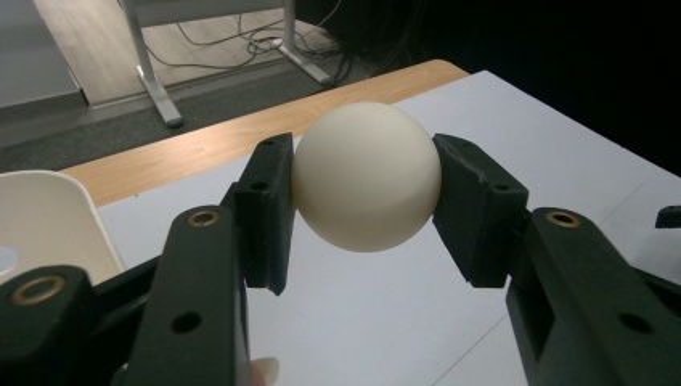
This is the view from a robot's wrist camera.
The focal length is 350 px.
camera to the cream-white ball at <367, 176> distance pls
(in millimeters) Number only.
97
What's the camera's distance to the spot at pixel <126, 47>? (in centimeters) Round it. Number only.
198
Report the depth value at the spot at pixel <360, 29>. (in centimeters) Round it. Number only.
188
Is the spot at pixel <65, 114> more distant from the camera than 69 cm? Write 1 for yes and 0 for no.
1
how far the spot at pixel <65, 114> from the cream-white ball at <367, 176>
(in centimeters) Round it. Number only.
188
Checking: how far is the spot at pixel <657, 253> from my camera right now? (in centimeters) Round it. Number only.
38
